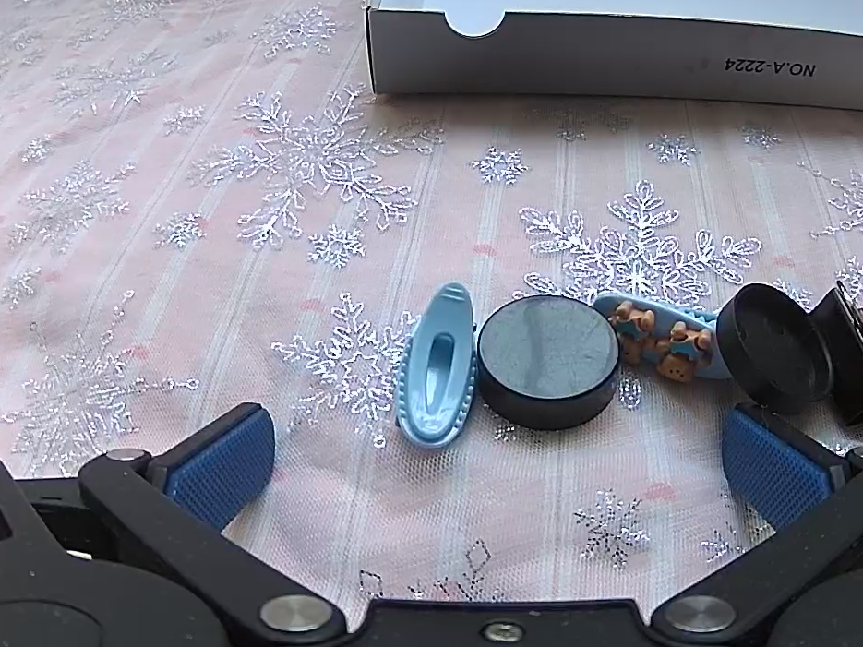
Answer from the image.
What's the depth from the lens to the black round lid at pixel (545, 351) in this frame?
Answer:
~157 mm.
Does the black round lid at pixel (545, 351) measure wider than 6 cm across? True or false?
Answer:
False.
